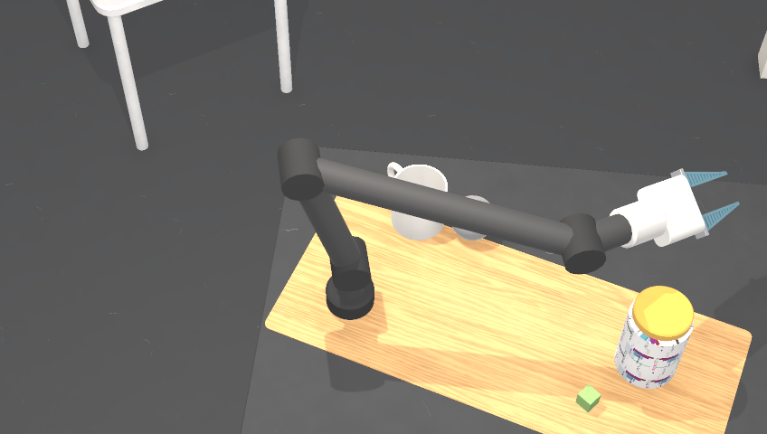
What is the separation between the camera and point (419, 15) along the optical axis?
10.521 feet

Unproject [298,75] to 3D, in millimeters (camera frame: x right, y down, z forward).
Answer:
(-211, -350, 3076)

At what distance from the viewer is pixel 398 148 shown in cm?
294.0

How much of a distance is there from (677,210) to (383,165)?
502 millimetres

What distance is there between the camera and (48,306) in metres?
2.663

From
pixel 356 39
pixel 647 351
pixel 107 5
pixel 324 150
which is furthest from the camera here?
pixel 356 39

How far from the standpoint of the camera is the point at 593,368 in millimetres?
1731

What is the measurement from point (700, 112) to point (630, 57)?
0.235 m

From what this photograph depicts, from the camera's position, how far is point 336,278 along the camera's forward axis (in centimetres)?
169.0

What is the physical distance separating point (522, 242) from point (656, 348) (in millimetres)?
241

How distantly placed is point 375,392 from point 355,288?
145mm

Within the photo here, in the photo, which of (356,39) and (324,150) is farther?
(356,39)

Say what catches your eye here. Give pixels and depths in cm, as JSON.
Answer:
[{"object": "jar", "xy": [654, 336], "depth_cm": 160.9}]

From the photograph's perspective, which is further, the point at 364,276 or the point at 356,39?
the point at 356,39

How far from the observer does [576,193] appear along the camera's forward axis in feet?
6.285

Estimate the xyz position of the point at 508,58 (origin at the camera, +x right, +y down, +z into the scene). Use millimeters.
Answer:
(314, -398, 3121)

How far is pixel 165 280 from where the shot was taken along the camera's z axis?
2.707m

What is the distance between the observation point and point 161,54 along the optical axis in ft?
10.208
